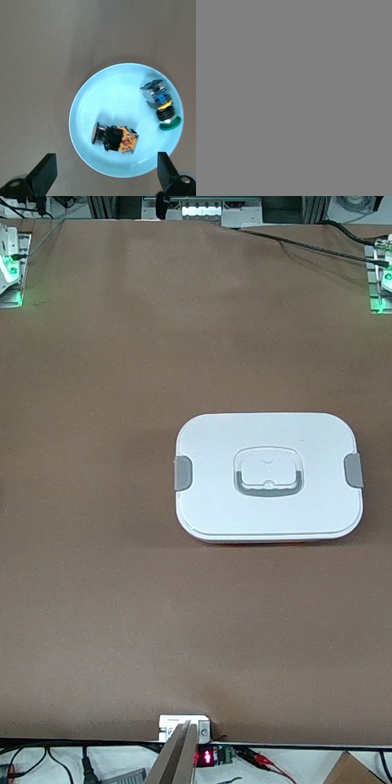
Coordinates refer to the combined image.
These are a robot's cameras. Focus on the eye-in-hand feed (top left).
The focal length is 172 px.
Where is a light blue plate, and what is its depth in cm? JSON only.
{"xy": [82, 112], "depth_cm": 27.0}
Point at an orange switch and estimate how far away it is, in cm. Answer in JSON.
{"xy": [115, 138], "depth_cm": 25.7}
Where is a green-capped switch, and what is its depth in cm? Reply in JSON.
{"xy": [161, 105], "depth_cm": 26.0}
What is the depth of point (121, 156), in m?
0.28
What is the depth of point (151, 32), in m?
0.28
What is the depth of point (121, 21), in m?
0.27
